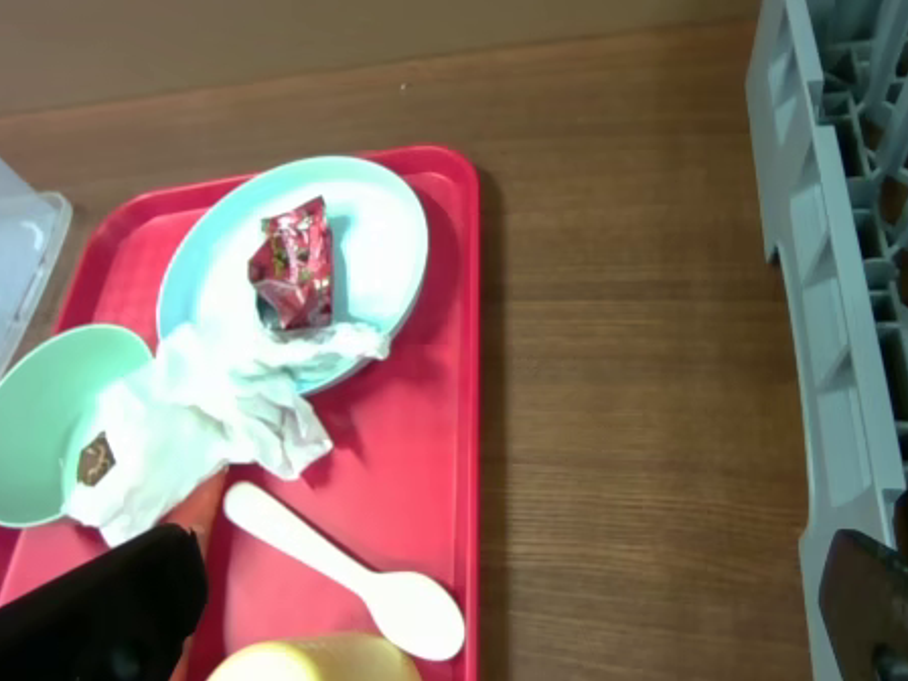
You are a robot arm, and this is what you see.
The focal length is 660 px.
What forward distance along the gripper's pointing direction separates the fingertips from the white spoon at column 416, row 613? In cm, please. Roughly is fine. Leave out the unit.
15
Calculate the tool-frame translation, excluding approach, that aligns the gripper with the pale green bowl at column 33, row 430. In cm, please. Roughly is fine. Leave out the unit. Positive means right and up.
-29, -15
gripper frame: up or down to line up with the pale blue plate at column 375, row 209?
down
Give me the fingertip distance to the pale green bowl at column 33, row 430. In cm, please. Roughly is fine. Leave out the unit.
41
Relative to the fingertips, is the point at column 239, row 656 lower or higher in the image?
lower
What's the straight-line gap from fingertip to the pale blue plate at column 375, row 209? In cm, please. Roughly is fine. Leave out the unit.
37
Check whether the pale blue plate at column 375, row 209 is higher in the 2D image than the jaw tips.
yes
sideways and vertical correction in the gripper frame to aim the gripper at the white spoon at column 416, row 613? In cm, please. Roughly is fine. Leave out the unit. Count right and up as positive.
-4, -18
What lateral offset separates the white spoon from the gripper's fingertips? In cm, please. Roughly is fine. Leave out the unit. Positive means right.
-4
